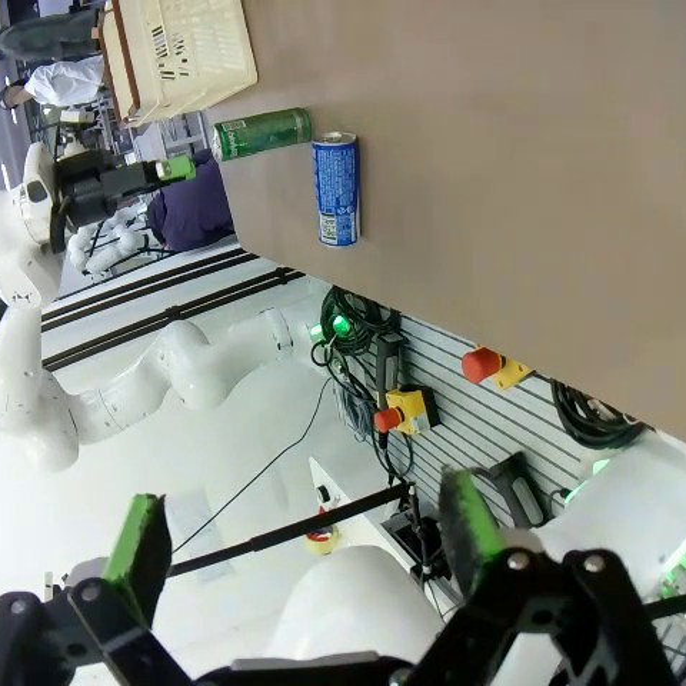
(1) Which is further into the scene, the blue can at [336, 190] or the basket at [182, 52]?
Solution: The basket
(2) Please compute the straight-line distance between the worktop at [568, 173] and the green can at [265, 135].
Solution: Approx. 42.6cm
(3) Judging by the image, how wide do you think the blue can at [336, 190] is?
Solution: Approx. 5.1cm
